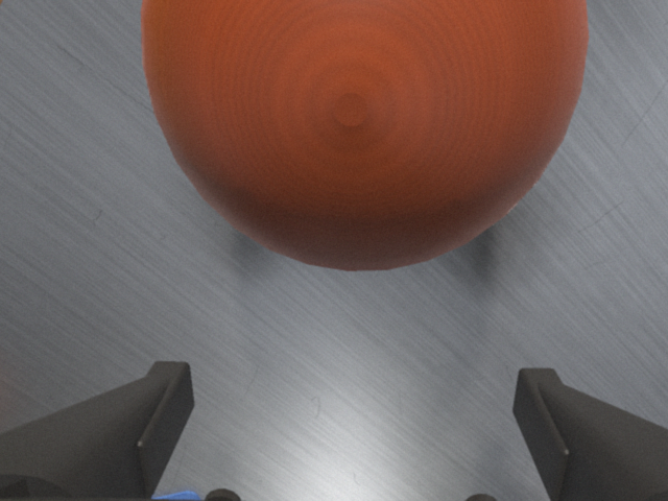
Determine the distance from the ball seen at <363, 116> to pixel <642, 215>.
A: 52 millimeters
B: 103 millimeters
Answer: B
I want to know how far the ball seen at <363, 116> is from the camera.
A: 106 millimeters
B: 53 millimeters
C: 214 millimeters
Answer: B
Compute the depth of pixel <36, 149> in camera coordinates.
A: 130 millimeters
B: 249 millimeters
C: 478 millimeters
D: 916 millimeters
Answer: A
